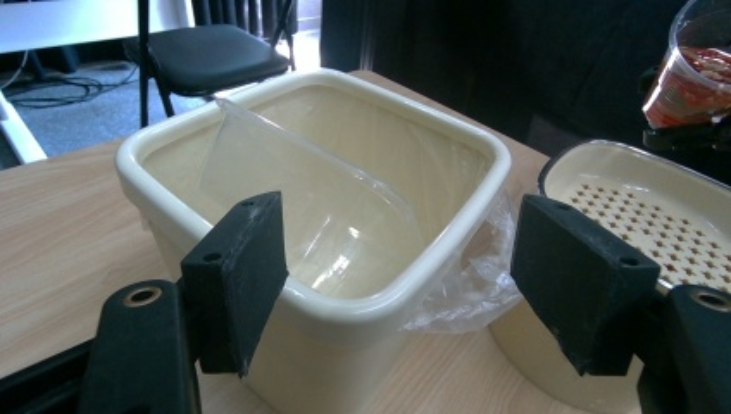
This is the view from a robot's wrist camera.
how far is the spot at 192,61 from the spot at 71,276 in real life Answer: 87.7 centimetres
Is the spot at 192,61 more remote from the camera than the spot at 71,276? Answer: yes
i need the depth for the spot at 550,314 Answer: 8.5 centimetres
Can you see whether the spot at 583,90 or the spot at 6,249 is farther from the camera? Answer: the spot at 583,90
